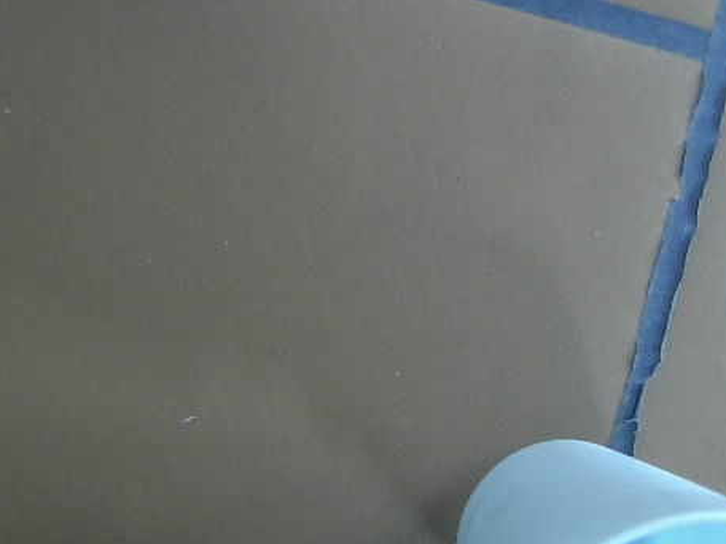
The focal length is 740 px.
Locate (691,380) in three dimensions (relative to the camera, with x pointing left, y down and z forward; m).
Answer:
(-0.099, 0.033, 0.218)

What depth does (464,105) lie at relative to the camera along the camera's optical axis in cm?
21.4

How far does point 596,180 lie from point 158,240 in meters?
0.128

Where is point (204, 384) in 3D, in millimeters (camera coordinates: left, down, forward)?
(45, 32, 216)

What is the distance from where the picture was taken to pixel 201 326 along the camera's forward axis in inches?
8.47

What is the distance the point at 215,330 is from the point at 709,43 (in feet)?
0.554

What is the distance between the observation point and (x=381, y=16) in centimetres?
21.2

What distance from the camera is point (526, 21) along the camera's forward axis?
0.698 feet

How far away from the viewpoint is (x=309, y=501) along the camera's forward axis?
21.7cm

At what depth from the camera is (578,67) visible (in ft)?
0.701

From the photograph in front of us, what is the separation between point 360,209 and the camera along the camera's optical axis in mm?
214

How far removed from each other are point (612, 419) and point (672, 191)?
2.78 inches

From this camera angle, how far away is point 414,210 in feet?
0.704

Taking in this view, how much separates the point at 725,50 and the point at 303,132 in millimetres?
129

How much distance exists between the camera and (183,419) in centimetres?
21.6

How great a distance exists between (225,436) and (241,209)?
0.065m

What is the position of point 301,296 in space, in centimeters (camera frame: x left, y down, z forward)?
(1.7, 0.7, 21.5)

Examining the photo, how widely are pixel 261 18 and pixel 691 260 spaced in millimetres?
145
